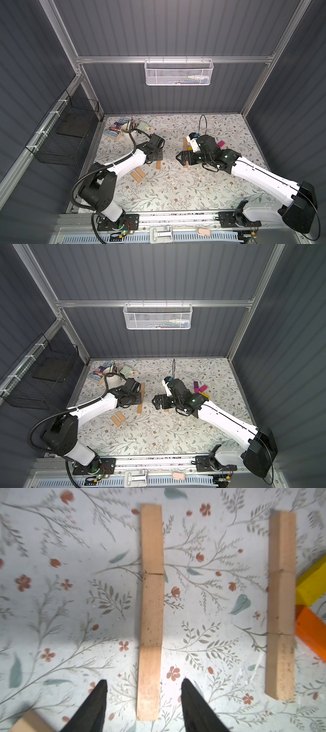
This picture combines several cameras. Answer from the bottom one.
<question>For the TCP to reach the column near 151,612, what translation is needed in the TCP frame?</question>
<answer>Right 0.9 centimetres, up 1.3 centimetres and forward 7.3 centimetres</answer>
